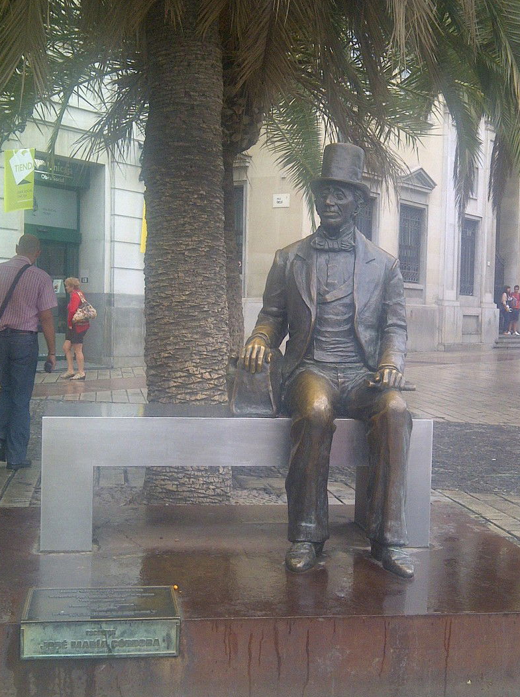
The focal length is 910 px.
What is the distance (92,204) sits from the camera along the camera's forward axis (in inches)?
700

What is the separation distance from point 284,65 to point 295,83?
1445 mm

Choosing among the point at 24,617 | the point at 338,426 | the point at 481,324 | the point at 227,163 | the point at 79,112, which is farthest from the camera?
the point at 481,324

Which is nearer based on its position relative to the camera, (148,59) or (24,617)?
(24,617)

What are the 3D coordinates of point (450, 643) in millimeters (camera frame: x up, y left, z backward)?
(-1076, -696, -3295)

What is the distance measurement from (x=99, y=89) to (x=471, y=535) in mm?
6145

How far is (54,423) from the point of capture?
3975 millimetres

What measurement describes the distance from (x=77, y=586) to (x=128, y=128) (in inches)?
253

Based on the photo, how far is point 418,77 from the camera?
7868mm

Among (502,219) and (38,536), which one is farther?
(502,219)

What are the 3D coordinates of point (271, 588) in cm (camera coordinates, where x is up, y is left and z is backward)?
(-95, -4, -359)

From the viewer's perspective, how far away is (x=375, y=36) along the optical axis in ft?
20.2

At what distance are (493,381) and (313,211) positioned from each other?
20.4ft

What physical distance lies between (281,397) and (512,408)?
8383 millimetres

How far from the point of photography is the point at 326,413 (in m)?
3.93

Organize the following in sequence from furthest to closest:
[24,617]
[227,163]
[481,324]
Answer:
[481,324]
[227,163]
[24,617]

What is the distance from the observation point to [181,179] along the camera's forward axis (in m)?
5.85

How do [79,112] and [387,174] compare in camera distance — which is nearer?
[387,174]

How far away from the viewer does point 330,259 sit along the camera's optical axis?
14.6 ft

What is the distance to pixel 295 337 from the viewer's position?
447 centimetres

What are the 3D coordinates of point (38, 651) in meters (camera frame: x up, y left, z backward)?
(-1.02, 0.74, -3.05)

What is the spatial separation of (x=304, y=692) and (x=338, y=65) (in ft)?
16.6

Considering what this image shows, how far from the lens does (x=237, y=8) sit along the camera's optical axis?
5597 millimetres
